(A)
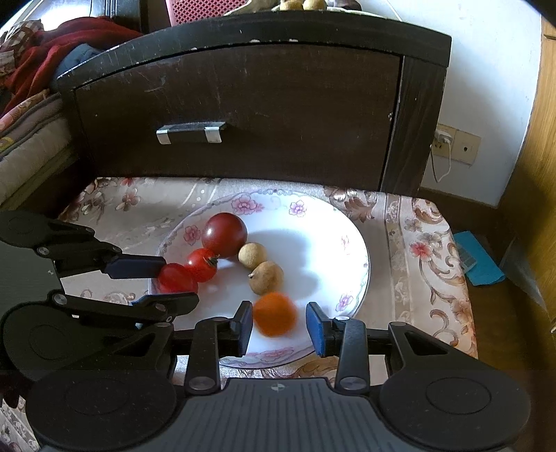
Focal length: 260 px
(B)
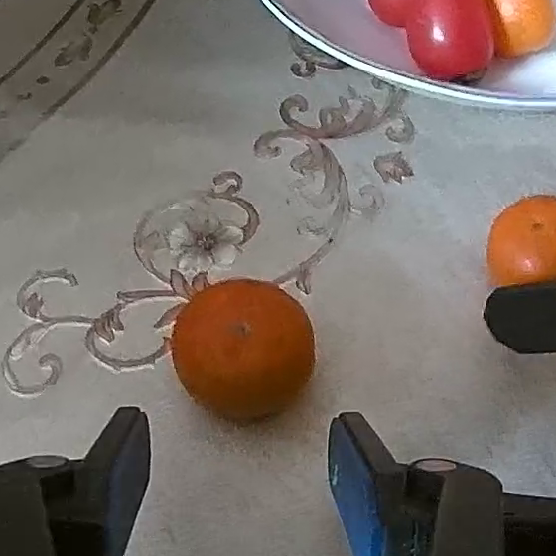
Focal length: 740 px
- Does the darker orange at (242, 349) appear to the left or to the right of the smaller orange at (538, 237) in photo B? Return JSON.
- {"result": "left"}
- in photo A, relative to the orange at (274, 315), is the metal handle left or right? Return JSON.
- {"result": "left"}
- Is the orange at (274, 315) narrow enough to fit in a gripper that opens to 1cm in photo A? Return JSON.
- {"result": false}
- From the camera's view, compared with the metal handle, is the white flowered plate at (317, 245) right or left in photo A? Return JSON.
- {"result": "right"}
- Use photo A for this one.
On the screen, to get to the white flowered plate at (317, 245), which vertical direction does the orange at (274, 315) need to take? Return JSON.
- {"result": "up"}
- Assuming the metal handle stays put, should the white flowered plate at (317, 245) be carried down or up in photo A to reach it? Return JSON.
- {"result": "up"}
